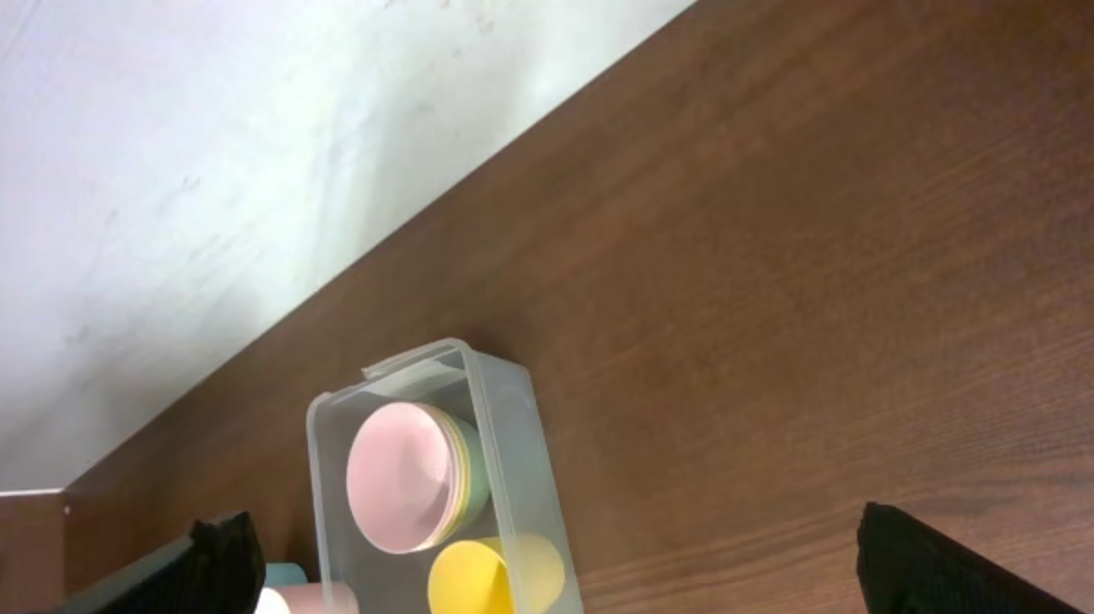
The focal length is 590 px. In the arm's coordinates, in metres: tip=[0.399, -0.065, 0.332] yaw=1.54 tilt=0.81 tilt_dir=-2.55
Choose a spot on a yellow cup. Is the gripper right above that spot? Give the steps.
Yellow cup: at (471, 603)
Going straight down, the gripper lands at: (824, 473)
Gap right in the picture ≈ -0.224 m
Gap up in the picture ≈ -0.092 m
Picture right, in the arm's axes = (cos(yaw), sin(yaw)) = (cos(1.54), sin(1.54)) = (0.031, 1.000)
Picture up, in the arm's axes = (-sin(yaw), cos(yaw)) = (-1.000, 0.031)
Move = gap right × picture right + gap up × picture up = -0.224 × (0.031, 1.000) + (-0.092) × (-1.000, 0.031) = (0.085, -0.227) m
Target = tip + move = (0.399, -0.065) + (0.085, -0.227) = (0.484, -0.292) m
Distance to move = √(0.085² + (-0.227)²) = 0.242 m
Lined up (within 0.02 m)? 0.242 ≥ 0.02, so no
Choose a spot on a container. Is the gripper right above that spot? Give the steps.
Container: at (447, 376)
Going straight down, the gripper lands at: (824, 473)
Gap right in the picture ≈ -0.279 m
Gap up in the picture ≈ 0.074 m
Picture right, in the arm's axes = (cos(yaw), sin(yaw)) = (cos(1.54), sin(1.54)) = (0.031, 1.000)
Picture up, in the arm's axes = (-sin(yaw), cos(yaw)) = (-1.000, 0.031)
Move = gap right × picture right + gap up × picture up = -0.279 × (0.031, 1.000) + 0.074 × (-1.000, 0.031) = (-0.083, -0.277) m
Target = tip + move = (0.399, -0.065) + (-0.083, -0.277) = (0.316, -0.342) m
Distance to move = √((-0.083)² + (-0.277)²) = 0.289 m
Lined up (within 0.02 m)? 0.289 ≥ 0.02, so no
